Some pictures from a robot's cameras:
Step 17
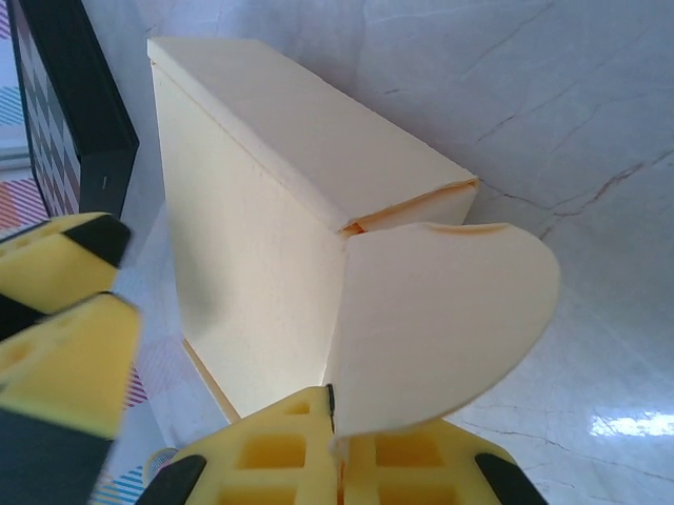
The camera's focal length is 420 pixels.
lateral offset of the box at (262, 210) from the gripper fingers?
From here, 0.018 meters left.
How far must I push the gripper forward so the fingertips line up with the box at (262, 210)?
0.027 meters more.
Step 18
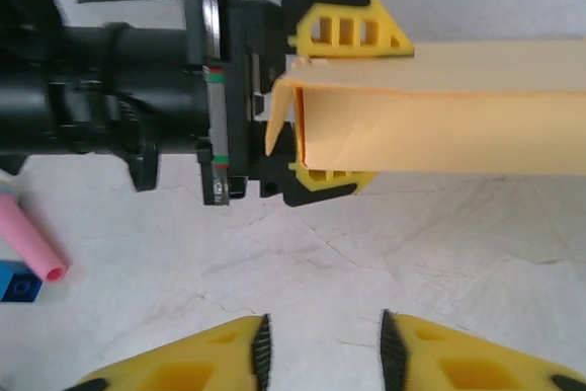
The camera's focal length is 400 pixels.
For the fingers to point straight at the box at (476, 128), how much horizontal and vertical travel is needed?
That's 0.051 meters right and 0.031 meters up.
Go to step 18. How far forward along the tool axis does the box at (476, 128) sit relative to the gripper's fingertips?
It's 0.062 meters.
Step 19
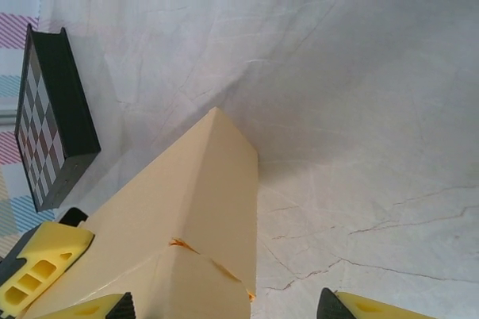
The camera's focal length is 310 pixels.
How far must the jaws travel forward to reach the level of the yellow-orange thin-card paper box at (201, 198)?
Still 0.042 meters.
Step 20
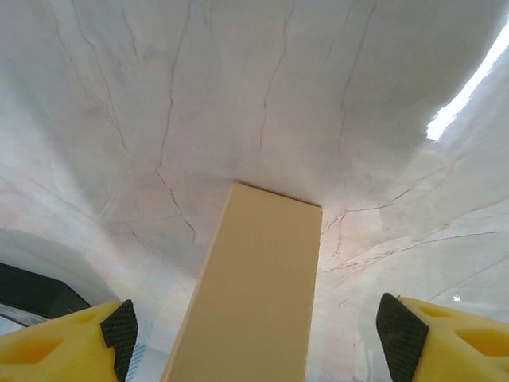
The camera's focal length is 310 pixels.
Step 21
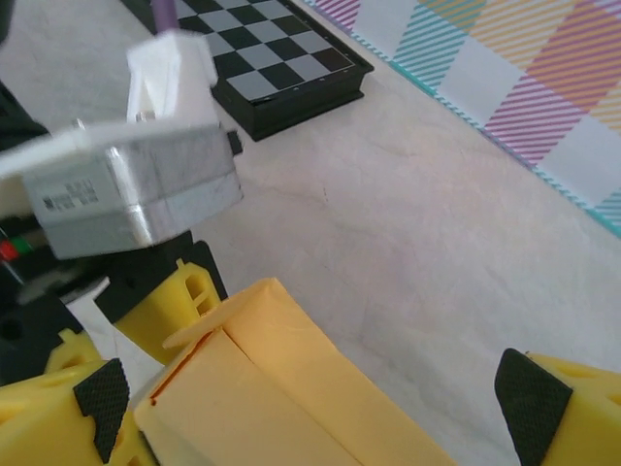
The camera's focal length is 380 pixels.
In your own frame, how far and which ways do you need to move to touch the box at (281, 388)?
0.011 meters left, 0.044 meters down and 0.036 meters forward to reach the box at (281, 388).
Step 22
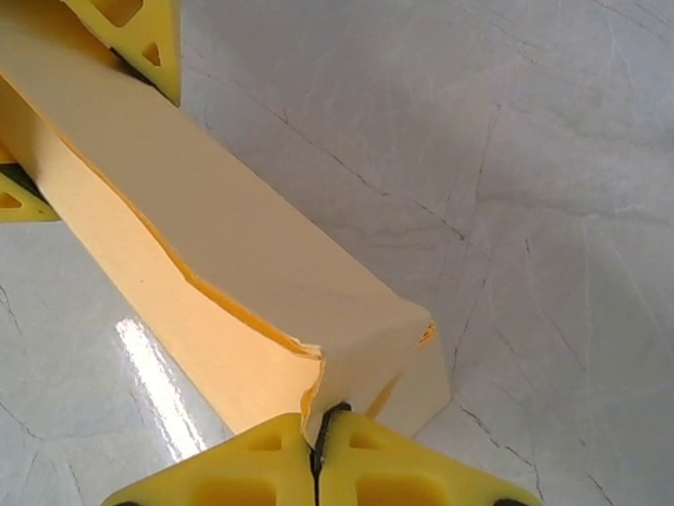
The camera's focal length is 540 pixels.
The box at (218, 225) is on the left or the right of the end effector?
The box at (218, 225)? left.
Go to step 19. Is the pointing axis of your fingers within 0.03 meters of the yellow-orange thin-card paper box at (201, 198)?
yes
